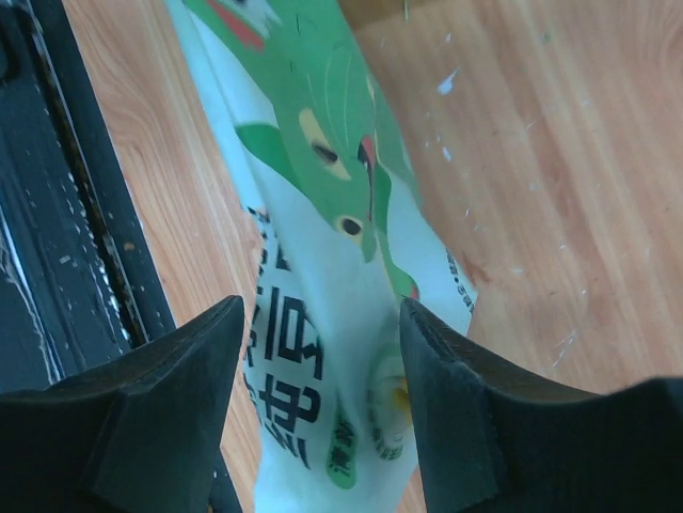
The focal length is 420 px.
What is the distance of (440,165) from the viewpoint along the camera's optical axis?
256 millimetres

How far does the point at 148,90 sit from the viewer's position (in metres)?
0.286

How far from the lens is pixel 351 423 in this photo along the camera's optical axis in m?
0.126

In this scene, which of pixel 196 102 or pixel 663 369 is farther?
pixel 196 102

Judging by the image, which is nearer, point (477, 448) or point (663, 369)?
point (477, 448)

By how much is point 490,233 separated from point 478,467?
0.204 meters

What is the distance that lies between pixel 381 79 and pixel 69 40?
0.793ft

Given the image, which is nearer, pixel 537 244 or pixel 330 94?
pixel 330 94

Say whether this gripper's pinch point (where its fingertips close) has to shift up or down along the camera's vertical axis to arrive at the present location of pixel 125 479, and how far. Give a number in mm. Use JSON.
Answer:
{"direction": "down", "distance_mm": 17}

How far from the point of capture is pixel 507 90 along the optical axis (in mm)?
248

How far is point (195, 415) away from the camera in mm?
96

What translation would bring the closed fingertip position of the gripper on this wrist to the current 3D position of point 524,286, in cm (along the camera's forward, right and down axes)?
(10.1, 11.9, 0.1)

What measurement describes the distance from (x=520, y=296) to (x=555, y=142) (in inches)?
3.69

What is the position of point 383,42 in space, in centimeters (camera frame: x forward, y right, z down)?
(25.9, 2.8, -13.2)

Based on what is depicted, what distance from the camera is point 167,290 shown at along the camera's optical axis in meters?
0.289

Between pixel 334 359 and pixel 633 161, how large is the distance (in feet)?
0.733

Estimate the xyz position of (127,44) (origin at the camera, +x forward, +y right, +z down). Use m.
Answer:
(0.288, -0.148, -0.147)

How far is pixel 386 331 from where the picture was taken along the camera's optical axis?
135 millimetres

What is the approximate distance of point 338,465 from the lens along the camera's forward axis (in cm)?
13.1

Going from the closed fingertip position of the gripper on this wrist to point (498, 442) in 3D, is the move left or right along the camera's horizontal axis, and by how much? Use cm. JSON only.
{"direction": "right", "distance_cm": 2.9}

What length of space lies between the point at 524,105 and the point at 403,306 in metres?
0.177

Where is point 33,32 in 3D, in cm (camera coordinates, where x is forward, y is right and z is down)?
(31.2, -23.2, -16.8)

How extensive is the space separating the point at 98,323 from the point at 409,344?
0.263m

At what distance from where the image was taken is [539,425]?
4.7 centimetres

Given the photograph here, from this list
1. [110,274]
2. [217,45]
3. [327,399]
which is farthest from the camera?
[110,274]

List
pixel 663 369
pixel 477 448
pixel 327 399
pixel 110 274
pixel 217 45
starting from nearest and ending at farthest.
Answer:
pixel 477 448 → pixel 217 45 → pixel 327 399 → pixel 663 369 → pixel 110 274

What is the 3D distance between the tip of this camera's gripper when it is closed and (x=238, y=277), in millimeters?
145
